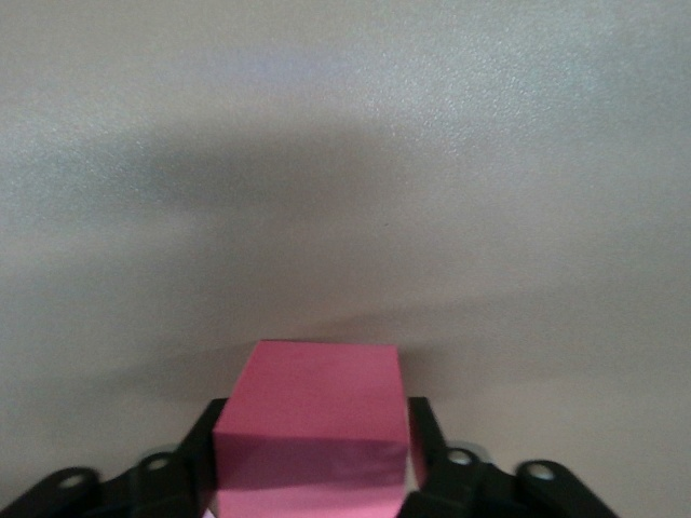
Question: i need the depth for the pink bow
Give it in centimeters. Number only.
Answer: No pink bow visible.

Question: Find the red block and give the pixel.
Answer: (319,394)

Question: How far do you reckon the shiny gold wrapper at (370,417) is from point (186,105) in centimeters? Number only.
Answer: Shiny gold wrapper not visible.

